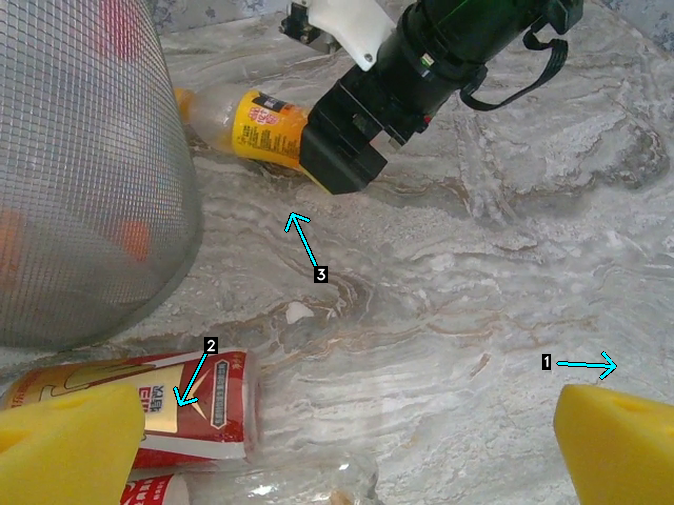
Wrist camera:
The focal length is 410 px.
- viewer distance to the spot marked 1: 32.2 centimetres
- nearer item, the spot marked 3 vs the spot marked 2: the spot marked 2
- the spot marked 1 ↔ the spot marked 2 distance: 31.9 centimetres
